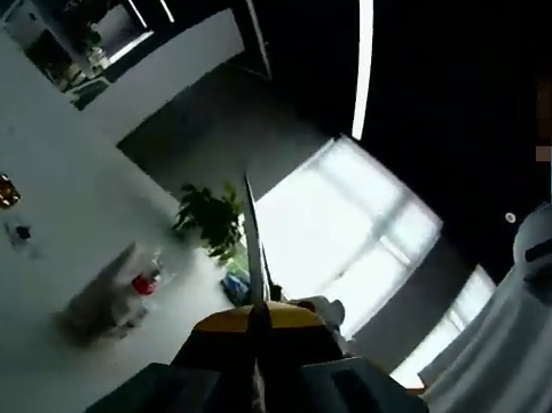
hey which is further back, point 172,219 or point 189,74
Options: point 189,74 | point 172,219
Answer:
point 189,74
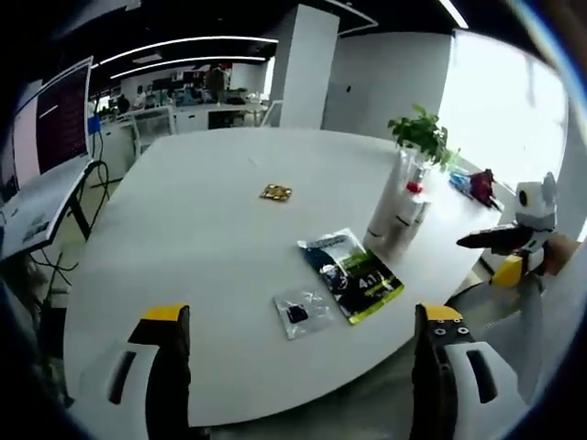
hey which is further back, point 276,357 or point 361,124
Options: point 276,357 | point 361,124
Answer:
point 361,124
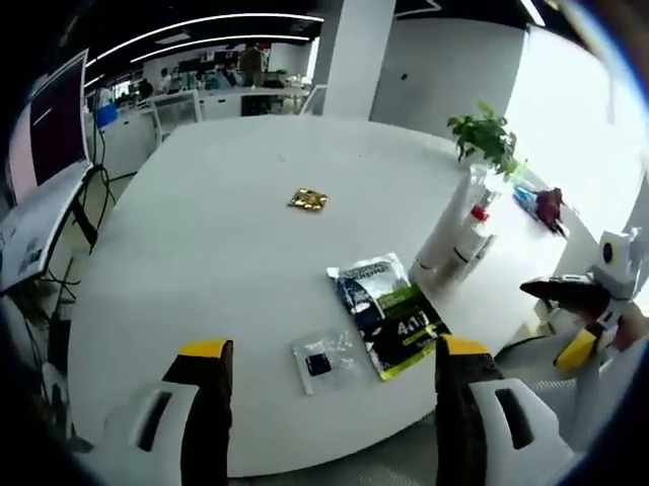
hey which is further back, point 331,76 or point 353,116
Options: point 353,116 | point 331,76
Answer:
point 353,116
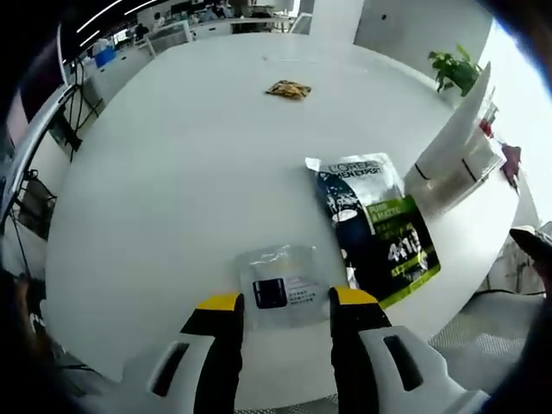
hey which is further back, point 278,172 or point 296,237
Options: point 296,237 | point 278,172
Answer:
point 278,172
